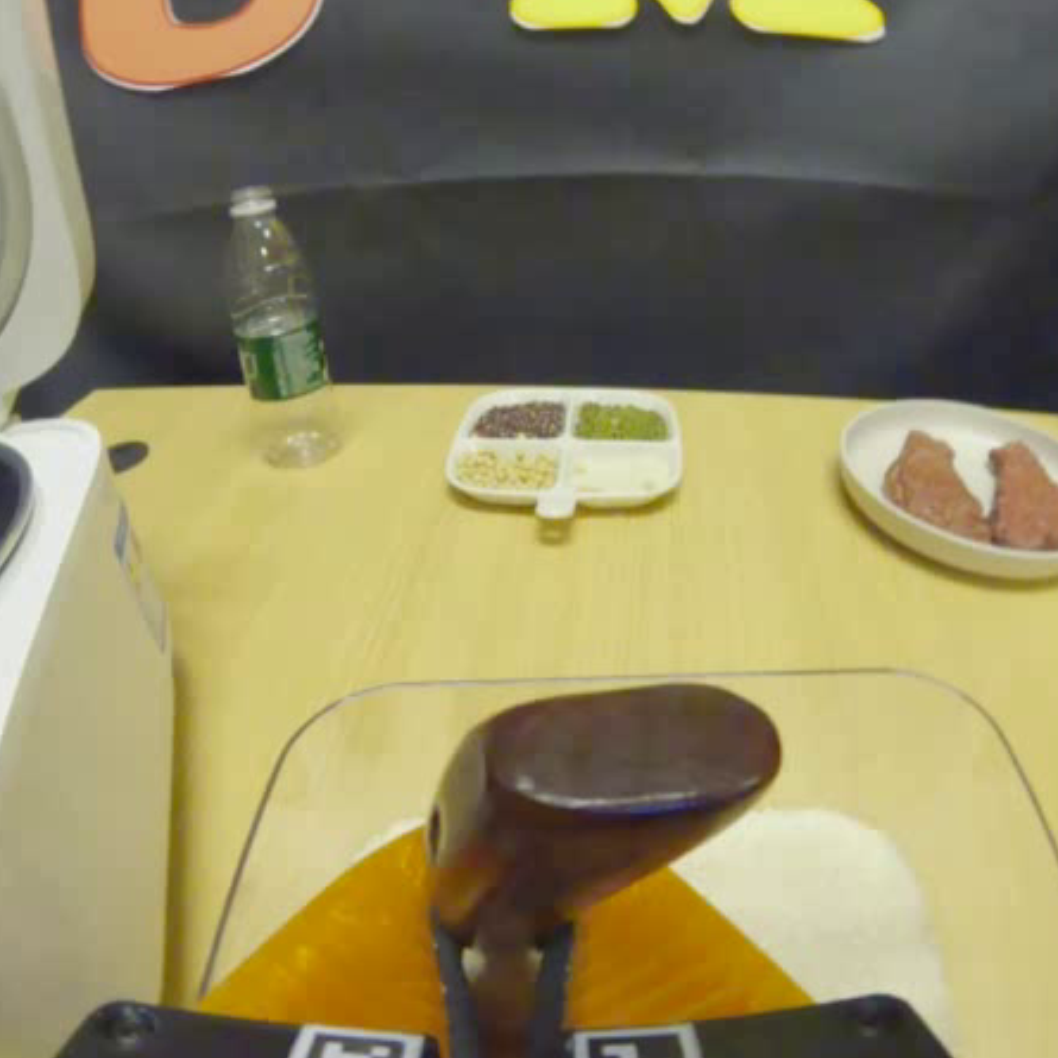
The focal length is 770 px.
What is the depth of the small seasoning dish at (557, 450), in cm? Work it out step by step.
Actual size ≈ 17.0 cm
Edges: (448, 454), (683, 454)
Size in the image = 683 - 448 = 235 px
Distance = focal length × actual size / size in the image = 770 × 17.0 / 235 = 55.7 cm
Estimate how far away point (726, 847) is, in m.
0.244
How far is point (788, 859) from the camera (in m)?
0.233
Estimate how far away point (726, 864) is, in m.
0.237
